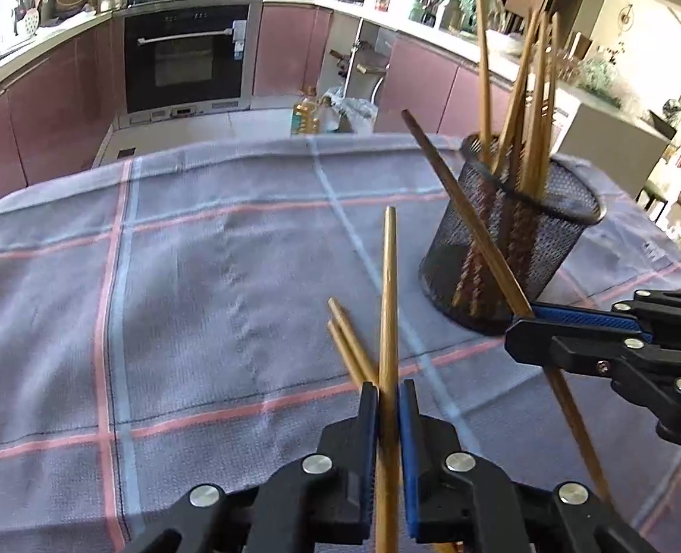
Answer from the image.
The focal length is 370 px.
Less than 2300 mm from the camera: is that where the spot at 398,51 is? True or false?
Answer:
True
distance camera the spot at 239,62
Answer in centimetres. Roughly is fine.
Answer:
Approx. 190 cm
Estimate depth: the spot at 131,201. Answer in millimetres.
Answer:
Approx. 249 mm
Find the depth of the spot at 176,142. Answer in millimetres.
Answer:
Approx. 1782 mm
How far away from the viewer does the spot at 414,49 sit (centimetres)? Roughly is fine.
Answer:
Approx. 107 cm
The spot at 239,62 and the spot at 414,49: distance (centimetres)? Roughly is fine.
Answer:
Approx. 132 cm
